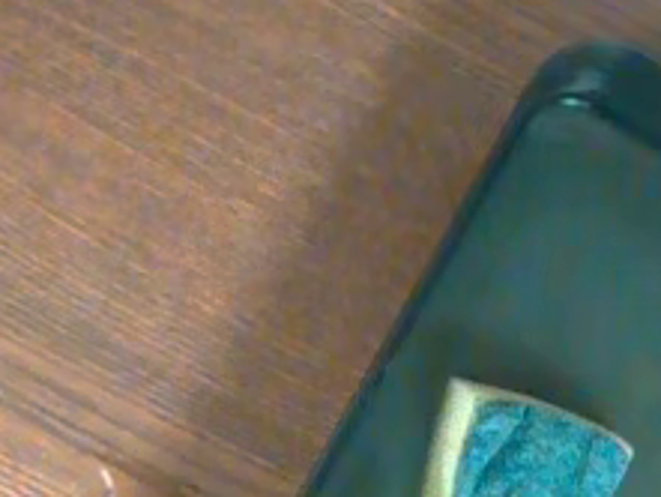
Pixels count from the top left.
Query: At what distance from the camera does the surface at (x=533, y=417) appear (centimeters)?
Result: 27.7 cm.
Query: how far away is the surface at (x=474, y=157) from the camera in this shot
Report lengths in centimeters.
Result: It's about 31.9 cm away.
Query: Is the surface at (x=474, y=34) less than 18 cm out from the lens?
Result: No
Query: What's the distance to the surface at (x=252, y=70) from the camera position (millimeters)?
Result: About 319 mm.
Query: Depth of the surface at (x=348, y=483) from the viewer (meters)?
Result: Roughly 0.295 m from the viewpoint.
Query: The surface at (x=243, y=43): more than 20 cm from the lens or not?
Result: Yes
